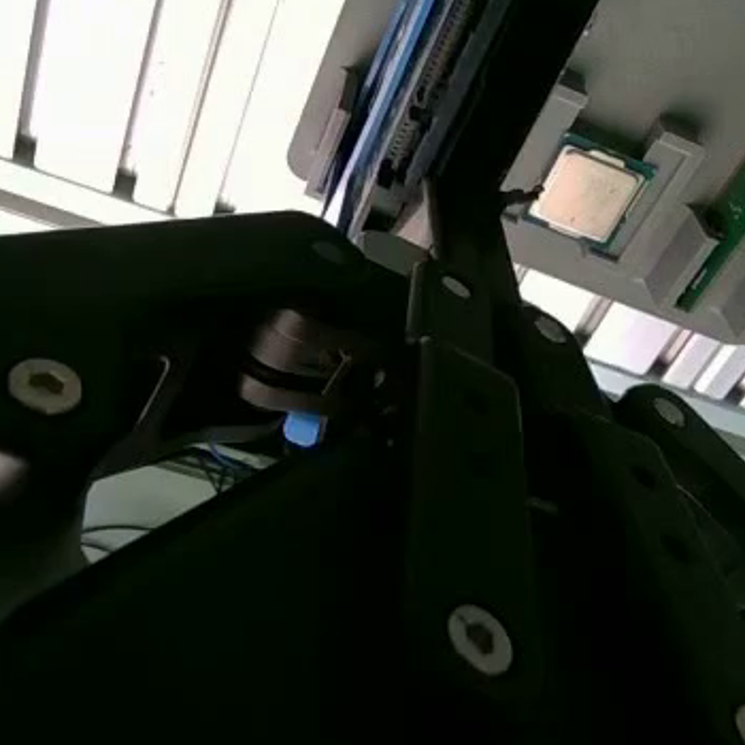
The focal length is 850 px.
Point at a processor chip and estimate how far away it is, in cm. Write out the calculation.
Position in the image: (584, 201)
Edge pixels: (567, 233), (608, 153)
Size in the image = sqrt((608 - 567)^2 + (233 - 153)^2) = 90 px
True size: about 3.2 cm
Depth = focal length * true size / size in the image = 850 * 3.2 / 90 = 30.2 cm
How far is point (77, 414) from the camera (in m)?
0.075
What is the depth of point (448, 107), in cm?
14.9
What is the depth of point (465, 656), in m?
0.064
